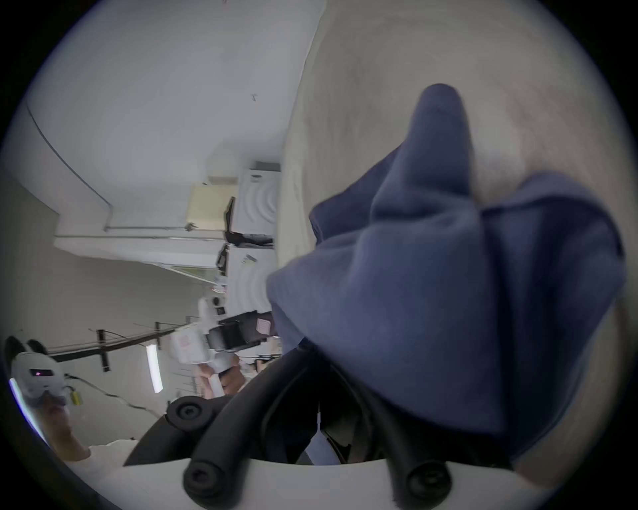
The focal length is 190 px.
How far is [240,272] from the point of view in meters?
1.168

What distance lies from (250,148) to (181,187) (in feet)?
3.392

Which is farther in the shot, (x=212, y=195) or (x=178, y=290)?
(x=178, y=290)

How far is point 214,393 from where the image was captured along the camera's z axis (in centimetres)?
25.1

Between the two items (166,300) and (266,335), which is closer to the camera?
(266,335)

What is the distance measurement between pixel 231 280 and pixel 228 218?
48.5cm

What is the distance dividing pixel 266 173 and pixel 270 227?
0.479 m

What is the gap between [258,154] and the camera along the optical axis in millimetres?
1371

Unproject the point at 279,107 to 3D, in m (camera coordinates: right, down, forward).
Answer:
(-0.249, -0.932, 0.932)

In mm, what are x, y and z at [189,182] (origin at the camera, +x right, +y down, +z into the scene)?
(-1373, -767, 1594)

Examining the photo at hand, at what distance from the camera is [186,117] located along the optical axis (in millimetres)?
844

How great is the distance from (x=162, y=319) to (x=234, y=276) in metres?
4.229

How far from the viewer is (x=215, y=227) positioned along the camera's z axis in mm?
1591

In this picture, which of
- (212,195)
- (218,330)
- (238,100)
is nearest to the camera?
(218,330)

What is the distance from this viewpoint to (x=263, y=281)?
118.9cm

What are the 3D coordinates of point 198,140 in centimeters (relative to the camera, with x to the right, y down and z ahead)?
(-93.5, -88.7, 109.1)

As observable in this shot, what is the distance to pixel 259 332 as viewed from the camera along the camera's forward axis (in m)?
0.252

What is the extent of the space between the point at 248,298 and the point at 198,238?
4.504 ft

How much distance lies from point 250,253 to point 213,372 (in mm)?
1021

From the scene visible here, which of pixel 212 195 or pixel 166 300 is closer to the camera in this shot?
pixel 212 195

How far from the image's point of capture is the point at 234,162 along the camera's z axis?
1.424 metres

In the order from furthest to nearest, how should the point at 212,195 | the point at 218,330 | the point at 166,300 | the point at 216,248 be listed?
the point at 166,300 → the point at 216,248 → the point at 212,195 → the point at 218,330

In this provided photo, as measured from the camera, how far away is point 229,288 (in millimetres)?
1126
